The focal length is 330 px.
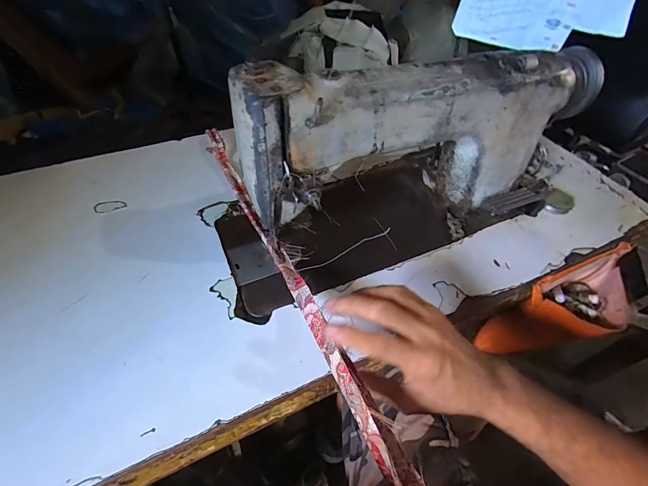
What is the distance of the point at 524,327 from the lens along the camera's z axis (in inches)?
20.71

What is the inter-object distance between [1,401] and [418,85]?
523mm

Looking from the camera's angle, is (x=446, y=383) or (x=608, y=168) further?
(x=608, y=168)

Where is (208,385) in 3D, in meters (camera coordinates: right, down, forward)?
(-0.119, 0.147, 0.346)

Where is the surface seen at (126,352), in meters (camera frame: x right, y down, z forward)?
(-0.219, 0.121, 0.371)

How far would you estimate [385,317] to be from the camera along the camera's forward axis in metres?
0.282

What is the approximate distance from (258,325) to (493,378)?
24.8 cm

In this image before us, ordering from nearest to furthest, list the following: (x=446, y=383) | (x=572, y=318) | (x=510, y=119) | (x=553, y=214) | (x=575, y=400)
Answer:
(x=446, y=383)
(x=510, y=119)
(x=572, y=318)
(x=553, y=214)
(x=575, y=400)

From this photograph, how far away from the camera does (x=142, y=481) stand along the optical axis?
0.311 meters

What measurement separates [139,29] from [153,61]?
172mm

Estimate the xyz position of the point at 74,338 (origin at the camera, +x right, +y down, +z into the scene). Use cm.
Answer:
(-28.3, 10.8, 37.9)

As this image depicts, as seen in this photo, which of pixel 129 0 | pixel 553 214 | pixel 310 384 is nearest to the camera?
pixel 310 384

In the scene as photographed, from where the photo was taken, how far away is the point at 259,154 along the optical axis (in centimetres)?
30.7

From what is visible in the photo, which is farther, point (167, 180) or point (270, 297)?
point (167, 180)

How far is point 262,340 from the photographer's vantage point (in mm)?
381

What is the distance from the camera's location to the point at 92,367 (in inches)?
14.13

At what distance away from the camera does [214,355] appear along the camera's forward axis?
36.6 cm

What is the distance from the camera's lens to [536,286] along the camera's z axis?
0.465 metres

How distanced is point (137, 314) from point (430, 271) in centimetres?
37.4

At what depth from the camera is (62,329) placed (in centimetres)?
38.4

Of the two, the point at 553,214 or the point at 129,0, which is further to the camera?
the point at 129,0

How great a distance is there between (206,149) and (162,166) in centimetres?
8.4

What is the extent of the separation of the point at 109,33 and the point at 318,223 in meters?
2.095
